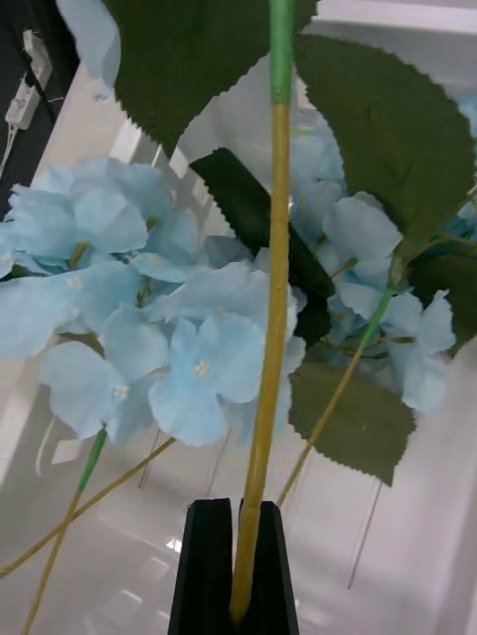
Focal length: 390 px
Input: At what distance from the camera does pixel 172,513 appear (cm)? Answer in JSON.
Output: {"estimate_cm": 27.7}
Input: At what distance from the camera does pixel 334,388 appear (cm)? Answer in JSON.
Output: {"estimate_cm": 25.2}
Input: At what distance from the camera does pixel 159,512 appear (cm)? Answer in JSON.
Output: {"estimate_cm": 27.9}
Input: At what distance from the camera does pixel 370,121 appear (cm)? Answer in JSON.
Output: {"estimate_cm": 17.7}
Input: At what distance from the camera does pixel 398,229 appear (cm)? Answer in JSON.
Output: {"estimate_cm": 19.4}
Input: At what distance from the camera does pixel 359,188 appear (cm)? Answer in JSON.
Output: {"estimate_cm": 20.5}
